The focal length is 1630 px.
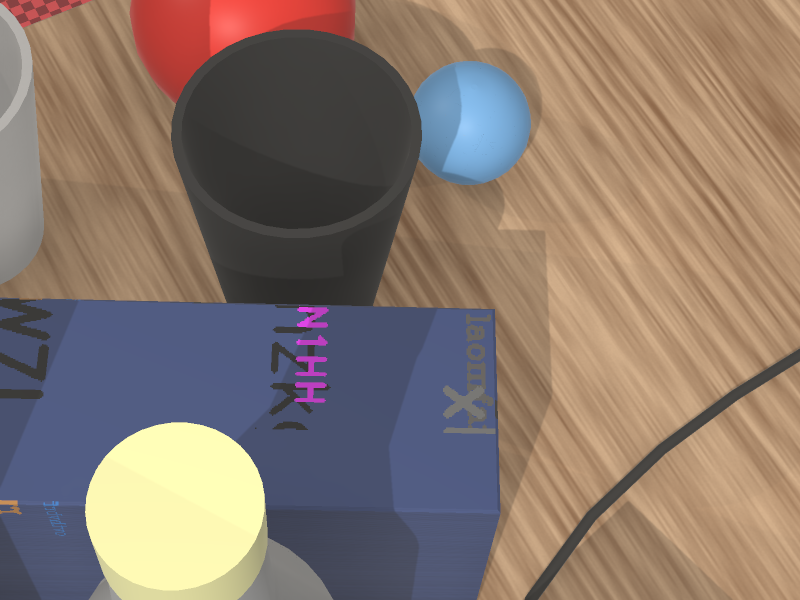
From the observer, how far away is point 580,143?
1.931ft

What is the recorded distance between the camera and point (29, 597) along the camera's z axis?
0.486m

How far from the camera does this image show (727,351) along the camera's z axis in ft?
1.809

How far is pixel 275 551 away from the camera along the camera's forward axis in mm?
344

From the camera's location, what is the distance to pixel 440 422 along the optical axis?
0.433 metres

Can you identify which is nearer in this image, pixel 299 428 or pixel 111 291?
pixel 299 428

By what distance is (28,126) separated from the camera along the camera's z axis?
491mm

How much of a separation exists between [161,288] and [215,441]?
280 mm

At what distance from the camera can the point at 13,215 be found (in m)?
0.518

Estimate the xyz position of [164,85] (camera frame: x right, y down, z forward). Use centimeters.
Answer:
(-8.0, -7.3, 55.2)

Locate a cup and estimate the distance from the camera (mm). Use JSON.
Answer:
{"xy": [297, 165], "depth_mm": 535}

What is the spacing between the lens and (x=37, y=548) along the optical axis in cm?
44.8

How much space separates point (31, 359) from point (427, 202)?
0.182 m

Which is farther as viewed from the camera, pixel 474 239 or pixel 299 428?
pixel 474 239

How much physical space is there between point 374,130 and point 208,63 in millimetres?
57

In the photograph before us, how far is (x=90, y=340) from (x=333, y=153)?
12.2cm

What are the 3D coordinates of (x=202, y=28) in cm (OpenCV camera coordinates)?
(-6.4, -8.8, 52.9)

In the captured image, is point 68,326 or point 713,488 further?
point 713,488
